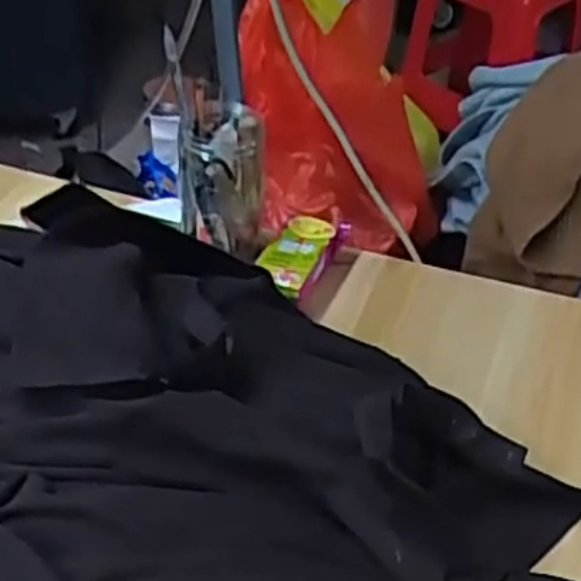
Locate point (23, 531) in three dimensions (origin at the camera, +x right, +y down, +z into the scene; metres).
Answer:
(-0.146, 0.132, 0.480)

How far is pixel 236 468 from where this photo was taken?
1.699ft

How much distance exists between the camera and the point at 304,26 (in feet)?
3.021

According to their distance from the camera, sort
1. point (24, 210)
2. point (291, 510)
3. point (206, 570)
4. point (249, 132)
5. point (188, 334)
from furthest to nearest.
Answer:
point (24, 210) → point (249, 132) → point (188, 334) → point (291, 510) → point (206, 570)

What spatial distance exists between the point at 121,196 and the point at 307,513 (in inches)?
21.88

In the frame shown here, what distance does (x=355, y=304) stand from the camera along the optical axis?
36.19 inches

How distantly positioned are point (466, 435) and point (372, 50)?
21.31 inches

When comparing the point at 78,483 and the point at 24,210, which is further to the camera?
the point at 24,210

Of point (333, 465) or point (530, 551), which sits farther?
point (530, 551)

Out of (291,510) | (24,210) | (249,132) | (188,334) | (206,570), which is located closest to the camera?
(206,570)

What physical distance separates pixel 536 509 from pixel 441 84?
1731mm

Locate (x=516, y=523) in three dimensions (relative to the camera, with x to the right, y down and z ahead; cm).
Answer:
(17.2, 17.6, 64.7)

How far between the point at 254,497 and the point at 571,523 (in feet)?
0.977

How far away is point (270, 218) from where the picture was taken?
106.8 centimetres

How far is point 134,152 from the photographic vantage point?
48.01 inches

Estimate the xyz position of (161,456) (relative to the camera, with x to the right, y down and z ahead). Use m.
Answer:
(-0.077, 0.099, 0.525)

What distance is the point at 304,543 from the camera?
491mm

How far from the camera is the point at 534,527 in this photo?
654mm

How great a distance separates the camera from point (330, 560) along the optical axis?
0.491m

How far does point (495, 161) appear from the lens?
1021 millimetres

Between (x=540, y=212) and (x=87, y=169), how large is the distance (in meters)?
0.569

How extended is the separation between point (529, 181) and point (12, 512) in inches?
26.38

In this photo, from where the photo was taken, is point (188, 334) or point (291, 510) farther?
point (188, 334)
